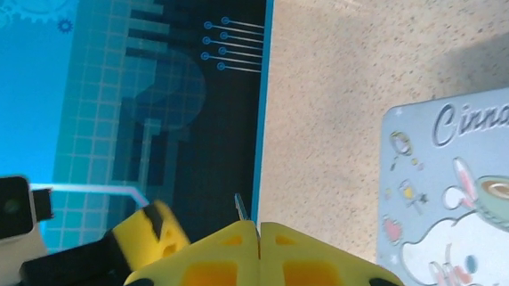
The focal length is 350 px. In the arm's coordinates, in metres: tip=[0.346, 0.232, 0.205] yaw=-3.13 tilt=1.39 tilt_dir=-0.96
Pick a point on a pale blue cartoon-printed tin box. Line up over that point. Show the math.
Pale blue cartoon-printed tin box: pixel (458, 204)
Where the gripper would land: right of the picture
Offset right in the picture ~ -0.043 m
Offset up in the picture ~ 0.026 m
Picture right, in the arm's axes = (cos(yaw), sin(yaw)) = (cos(-3.13), sin(-3.13)) = (-1.000, -0.012)
Picture up, in the arm's axes = (-sin(yaw), cos(yaw)) = (0.012, -1.000)
Move = offset right * picture right + offset up * picture up = -0.043 * (-1.000, -0.012) + 0.026 * (0.012, -1.000) = (0.043, -0.025) m
New position = tip + move = (0.346, 0.232) + (0.043, -0.025) = (0.389, 0.207) m
Distance to move = sqrt(0.043**2 + (-0.025)**2) = 0.050 m
Lined up already (within 0.02 m)? 0.050 >= 0.02, so no
